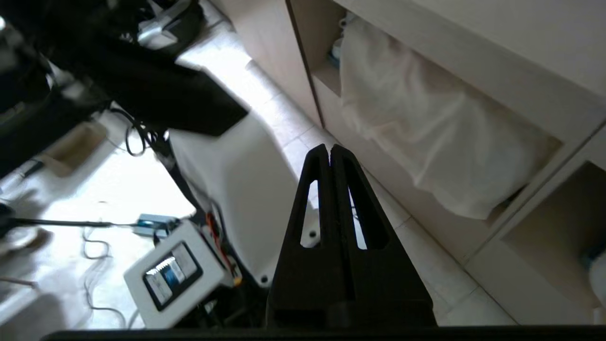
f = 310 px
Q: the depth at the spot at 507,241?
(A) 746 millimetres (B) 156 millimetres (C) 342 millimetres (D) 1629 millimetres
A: (A) 746 millimetres
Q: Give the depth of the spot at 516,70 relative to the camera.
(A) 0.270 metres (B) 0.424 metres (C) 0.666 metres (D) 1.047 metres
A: (B) 0.424 metres
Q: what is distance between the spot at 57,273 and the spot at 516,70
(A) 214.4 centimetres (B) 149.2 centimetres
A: (A) 214.4 centimetres
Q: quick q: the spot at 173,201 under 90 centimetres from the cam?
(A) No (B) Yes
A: (A) No
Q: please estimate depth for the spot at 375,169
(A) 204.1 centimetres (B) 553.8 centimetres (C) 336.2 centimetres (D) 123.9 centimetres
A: (D) 123.9 centimetres
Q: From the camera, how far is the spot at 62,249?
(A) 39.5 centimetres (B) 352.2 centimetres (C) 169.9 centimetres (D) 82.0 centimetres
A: (C) 169.9 centimetres
